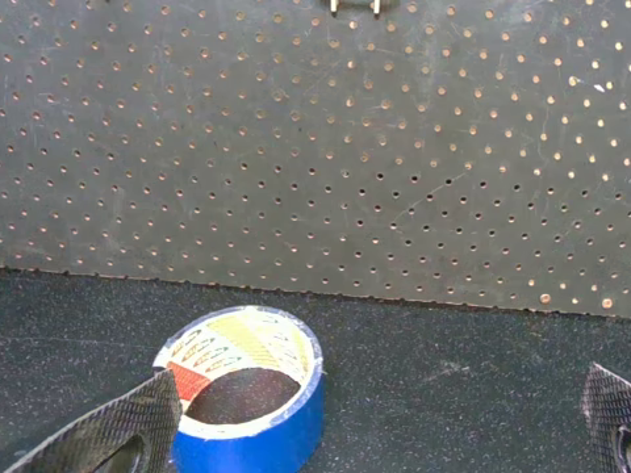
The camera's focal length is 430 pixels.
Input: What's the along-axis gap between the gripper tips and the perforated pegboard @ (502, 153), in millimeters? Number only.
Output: 232
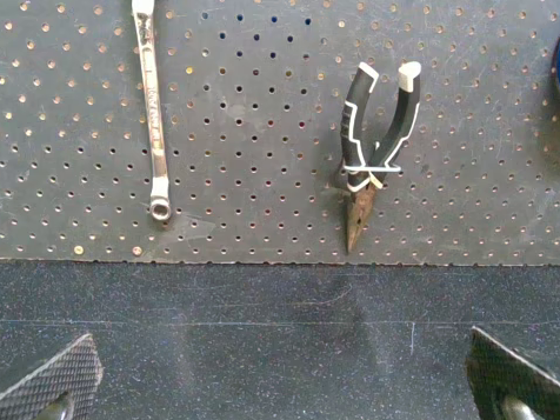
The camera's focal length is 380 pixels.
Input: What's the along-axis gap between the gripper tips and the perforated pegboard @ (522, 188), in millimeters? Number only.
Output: 264
